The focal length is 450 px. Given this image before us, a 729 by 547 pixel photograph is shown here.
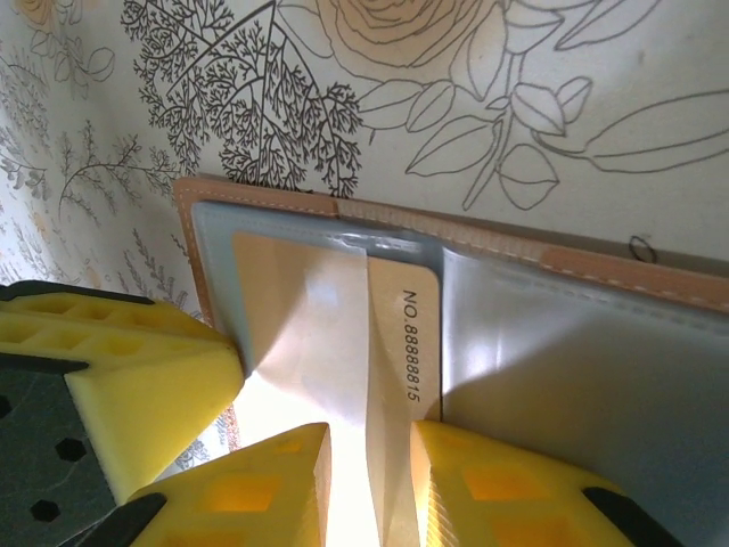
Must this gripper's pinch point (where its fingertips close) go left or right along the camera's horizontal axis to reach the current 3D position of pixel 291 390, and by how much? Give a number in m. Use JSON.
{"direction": "left", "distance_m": 0.022}

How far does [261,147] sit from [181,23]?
0.036 metres

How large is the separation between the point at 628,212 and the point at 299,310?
71mm

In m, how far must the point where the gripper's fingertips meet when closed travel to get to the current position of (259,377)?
0.050

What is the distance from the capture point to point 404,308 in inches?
3.37

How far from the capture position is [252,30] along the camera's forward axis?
0.091m

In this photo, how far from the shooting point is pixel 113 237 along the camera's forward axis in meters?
0.181

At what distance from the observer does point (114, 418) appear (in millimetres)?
98

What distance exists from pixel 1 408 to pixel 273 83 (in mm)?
89

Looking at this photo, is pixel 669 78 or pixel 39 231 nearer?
pixel 669 78

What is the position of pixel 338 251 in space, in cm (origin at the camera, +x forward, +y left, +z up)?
(9.1, 0.6, 0.4)

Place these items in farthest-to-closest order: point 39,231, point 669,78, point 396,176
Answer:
point 39,231, point 396,176, point 669,78

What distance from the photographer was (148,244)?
0.529 feet

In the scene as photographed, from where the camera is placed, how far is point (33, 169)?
0.696 ft

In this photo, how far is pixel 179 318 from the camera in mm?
131

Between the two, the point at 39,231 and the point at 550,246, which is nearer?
the point at 550,246

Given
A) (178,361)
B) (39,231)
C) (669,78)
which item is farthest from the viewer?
(39,231)

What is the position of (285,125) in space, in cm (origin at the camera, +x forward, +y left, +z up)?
(9.5, 1.8, 3.2)

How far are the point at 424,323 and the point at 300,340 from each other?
1.52 inches

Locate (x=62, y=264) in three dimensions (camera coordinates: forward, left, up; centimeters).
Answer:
(24.3, 16.9, 0.4)

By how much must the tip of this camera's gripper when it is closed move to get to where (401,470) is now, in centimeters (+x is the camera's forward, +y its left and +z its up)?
(1.2, -0.7, -1.1)

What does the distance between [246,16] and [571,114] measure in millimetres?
68

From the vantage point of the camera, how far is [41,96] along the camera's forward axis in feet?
0.567

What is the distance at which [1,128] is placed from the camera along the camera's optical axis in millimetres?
219

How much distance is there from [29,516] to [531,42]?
0.137 m

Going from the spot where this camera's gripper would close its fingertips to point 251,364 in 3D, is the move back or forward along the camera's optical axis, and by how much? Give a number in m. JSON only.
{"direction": "forward", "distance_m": 0.037}

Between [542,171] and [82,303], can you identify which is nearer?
[542,171]
